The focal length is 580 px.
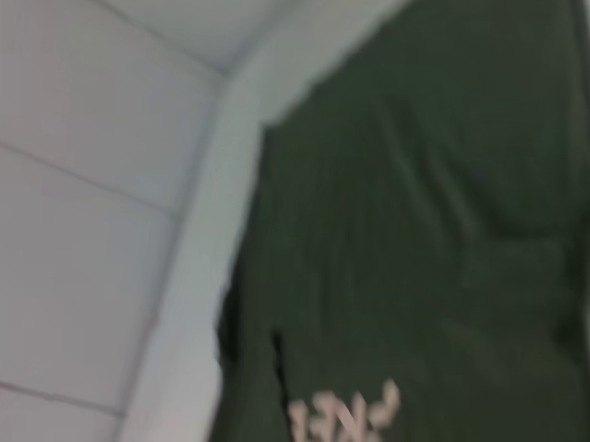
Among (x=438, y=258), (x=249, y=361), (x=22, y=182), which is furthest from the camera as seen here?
(x=22, y=182)

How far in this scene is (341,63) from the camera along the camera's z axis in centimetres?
82.3

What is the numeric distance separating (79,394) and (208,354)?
313mm

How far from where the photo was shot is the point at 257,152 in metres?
1.003

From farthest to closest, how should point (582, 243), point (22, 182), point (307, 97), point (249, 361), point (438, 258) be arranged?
1. point (22, 182)
2. point (307, 97)
3. point (249, 361)
4. point (438, 258)
5. point (582, 243)

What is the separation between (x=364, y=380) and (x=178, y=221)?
772 millimetres

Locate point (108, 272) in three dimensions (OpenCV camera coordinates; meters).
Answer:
(-0.341, 0.095, 1.074)

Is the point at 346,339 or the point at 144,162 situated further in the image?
the point at 144,162

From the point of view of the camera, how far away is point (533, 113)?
1.420ft

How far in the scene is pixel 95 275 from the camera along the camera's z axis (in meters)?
1.059

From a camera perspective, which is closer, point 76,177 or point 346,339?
point 346,339

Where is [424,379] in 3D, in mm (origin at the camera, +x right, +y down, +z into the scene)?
(94, 116, 423)

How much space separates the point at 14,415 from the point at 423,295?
0.746 meters

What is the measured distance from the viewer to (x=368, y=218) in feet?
1.884

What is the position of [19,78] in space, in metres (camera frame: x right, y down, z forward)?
(-0.520, -0.269, 1.116)

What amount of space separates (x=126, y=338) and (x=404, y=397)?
72.6 cm

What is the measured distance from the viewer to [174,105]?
1.278 m

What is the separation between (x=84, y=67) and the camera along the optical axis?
1195 mm

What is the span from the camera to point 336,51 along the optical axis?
87.7 centimetres

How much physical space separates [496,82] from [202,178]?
84.9cm

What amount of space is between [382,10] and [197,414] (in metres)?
0.585

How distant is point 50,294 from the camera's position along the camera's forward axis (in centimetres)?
100.7
